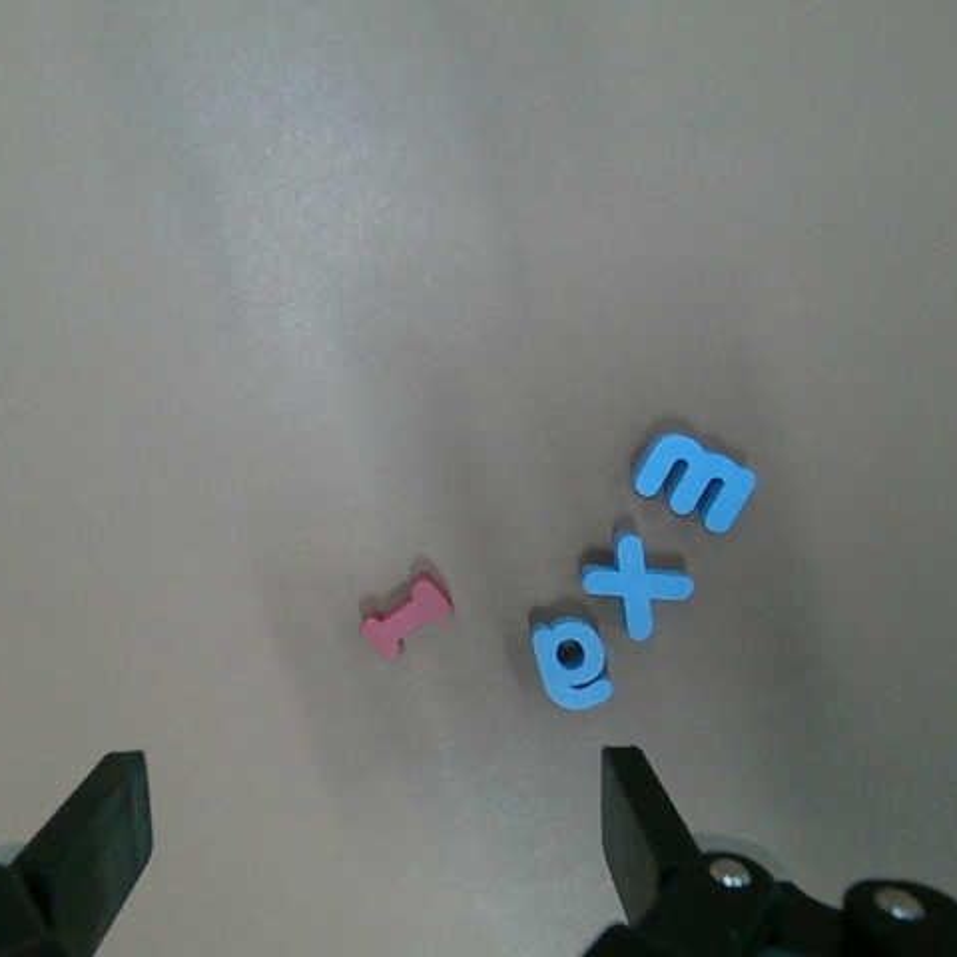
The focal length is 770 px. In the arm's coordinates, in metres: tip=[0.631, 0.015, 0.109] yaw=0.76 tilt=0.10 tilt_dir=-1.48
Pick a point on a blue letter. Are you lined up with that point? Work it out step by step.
Blue letter: pixel (712, 483)
Spot straight below the gripper: (412, 592)
Offset right in the picture ≈ 0.104 m
Offset up in the picture ≈ 0.037 m
Picture right, in the arm's axes = (cos(yaw), sin(yaw)) = (cos(0.76), sin(0.76)) = (0.725, 0.689)
Picture up, in the arm's axes = (-sin(yaw), cos(yaw)) = (-0.689, 0.725)
Move = offset right * picture right + offset up * picture up = 0.104 * (0.725, 0.689) + 0.037 * (-0.689, 0.725) = (0.050, 0.098) m
Target = tip + move = (0.631, 0.015) + (0.050, 0.098) = (0.681, 0.113) m
Length of the move = sqrt(0.050^2 + 0.098^2) = 0.110 m
Lined up (within 0.02 m)? 0.110 >= 0.02, so no
